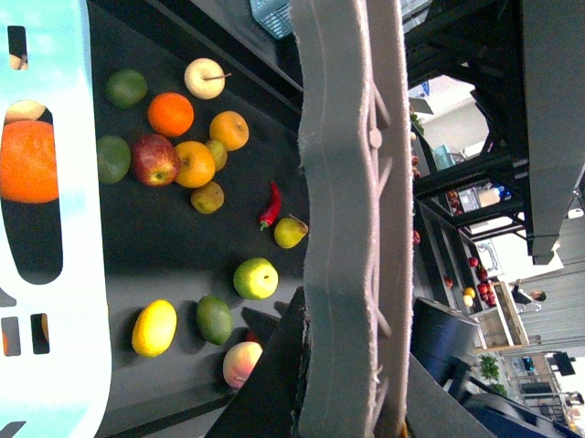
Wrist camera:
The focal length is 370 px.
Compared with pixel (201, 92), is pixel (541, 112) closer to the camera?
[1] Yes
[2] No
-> [1] Yes
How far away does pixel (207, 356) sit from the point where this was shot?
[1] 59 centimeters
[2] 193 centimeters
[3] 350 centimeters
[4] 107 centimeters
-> [1] 59 centimeters
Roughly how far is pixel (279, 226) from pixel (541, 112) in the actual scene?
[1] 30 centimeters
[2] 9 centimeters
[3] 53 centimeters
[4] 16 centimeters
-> [3] 53 centimeters
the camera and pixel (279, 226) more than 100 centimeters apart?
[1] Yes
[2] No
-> [2] No
